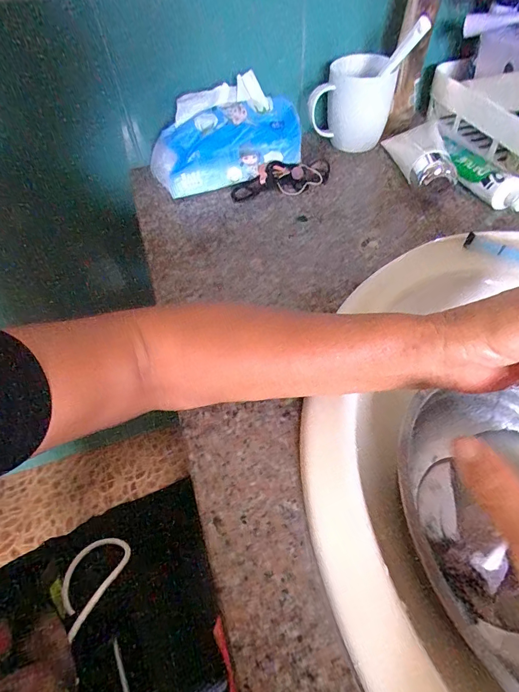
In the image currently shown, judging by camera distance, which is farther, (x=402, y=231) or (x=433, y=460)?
(x=402, y=231)

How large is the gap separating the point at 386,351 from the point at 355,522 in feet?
0.378

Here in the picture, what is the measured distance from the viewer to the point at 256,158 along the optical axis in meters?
0.501

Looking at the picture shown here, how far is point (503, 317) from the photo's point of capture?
20.7 cm

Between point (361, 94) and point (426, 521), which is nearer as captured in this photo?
point (426, 521)

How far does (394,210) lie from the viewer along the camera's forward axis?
1.507ft

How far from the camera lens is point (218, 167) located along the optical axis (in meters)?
0.491

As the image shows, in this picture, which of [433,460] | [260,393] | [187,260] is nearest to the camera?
[260,393]

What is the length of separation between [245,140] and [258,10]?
150mm

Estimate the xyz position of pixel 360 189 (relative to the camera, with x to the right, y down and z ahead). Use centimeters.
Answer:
(12.9, -19.9, 48.4)

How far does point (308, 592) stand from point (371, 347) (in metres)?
0.158

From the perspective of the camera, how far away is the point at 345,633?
0.222 meters

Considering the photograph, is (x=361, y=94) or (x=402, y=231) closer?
(x=402, y=231)

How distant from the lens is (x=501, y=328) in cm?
20.6

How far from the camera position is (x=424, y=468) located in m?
0.362

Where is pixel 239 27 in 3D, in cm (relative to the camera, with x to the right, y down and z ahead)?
(-2.5, -39.9, 47.6)

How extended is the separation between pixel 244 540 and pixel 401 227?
1.225 ft

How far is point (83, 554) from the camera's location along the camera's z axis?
0.295 m

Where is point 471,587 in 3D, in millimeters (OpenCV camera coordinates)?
(164, 188, 295)

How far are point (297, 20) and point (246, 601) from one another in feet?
2.017

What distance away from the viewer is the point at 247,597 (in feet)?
0.778

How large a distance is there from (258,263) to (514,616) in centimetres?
38.6

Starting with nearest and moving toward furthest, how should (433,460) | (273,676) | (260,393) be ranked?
(273,676)
(260,393)
(433,460)
